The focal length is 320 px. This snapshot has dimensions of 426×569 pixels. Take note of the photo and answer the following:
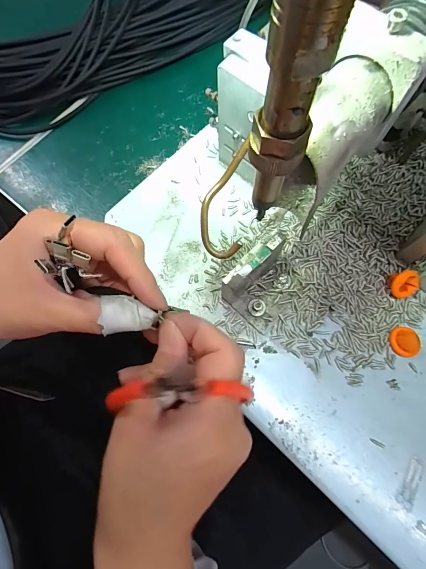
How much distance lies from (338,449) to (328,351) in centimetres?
6.0

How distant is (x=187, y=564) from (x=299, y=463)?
0.083m

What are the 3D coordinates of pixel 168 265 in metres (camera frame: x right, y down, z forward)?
(-0.034, -0.014, 0.243)

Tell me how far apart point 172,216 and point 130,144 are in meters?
0.095

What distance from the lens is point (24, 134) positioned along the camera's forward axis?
0.990 ft

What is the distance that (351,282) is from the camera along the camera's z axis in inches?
9.25

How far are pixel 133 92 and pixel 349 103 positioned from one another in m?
0.256

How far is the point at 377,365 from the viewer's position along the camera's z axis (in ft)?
0.719

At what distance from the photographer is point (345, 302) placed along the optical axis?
0.231m

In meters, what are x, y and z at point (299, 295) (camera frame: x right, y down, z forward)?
(0.061, 0.008, 0.232)

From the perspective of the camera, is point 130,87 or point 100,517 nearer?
point 100,517

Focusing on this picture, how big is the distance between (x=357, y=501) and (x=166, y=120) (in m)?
0.330

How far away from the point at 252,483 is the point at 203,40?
0.504 metres

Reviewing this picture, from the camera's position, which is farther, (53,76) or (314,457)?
(53,76)

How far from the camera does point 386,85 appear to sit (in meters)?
0.129

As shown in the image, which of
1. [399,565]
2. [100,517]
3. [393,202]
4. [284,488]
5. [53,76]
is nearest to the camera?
[100,517]

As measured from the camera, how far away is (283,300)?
231 millimetres

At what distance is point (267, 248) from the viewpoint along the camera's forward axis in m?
0.200

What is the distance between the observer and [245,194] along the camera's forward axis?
260 mm

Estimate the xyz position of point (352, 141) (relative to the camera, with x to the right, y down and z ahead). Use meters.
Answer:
(0.057, -0.058, 0.132)

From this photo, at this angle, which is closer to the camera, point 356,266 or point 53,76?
point 356,266

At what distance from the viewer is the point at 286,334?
0.226m

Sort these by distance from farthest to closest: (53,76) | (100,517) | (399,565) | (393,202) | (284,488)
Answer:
(284,488)
(53,76)
(393,202)
(399,565)
(100,517)
